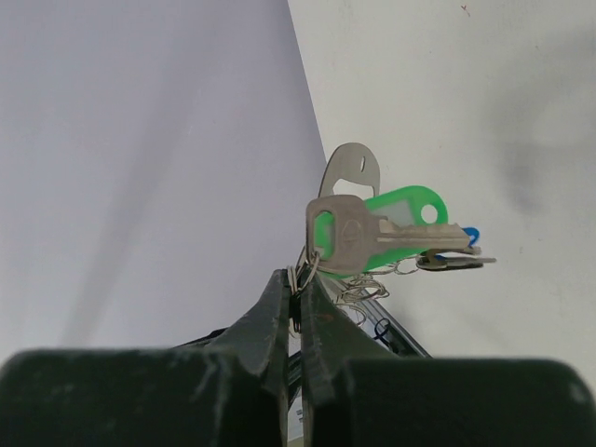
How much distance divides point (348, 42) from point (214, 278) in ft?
1.73

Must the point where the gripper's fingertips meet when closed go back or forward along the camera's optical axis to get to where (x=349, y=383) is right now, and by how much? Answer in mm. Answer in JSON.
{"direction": "back", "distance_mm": 116}

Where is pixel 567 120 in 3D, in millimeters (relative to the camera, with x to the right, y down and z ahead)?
(157, -60, 232)

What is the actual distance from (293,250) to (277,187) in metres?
0.14

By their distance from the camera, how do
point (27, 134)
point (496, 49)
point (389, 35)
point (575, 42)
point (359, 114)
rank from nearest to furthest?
point (575, 42) < point (496, 49) < point (389, 35) < point (359, 114) < point (27, 134)

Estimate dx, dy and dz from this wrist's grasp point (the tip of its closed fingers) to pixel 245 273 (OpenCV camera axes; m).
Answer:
(-0.110, 0.085, 0.693)

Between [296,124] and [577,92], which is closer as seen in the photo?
[577,92]

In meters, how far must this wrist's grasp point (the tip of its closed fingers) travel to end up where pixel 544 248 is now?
0.22

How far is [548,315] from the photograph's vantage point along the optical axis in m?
0.30

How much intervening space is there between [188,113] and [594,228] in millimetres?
653

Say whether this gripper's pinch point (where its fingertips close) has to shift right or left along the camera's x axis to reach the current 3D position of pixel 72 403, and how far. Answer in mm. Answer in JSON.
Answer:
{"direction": "left", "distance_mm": 17}

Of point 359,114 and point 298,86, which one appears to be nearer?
point 359,114

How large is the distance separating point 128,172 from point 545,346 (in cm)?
68.3

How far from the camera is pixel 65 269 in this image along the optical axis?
75.2cm

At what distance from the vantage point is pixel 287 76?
75.5cm

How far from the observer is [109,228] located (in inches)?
29.58

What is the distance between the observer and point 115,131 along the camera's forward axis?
2.328 ft

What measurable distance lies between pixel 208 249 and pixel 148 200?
0.483 ft

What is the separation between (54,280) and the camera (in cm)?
75.2

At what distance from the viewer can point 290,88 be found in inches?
29.95

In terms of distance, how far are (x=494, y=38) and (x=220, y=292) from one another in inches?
27.51

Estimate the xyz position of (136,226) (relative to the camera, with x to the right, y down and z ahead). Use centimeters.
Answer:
(-30.6, 0.6, 76.1)

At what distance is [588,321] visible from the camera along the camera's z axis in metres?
0.26

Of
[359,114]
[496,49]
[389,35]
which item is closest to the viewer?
[496,49]

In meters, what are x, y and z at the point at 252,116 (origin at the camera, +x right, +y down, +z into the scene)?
(-0.085, -0.200, 0.758)

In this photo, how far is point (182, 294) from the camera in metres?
0.82

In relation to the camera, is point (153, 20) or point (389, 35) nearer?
point (389, 35)
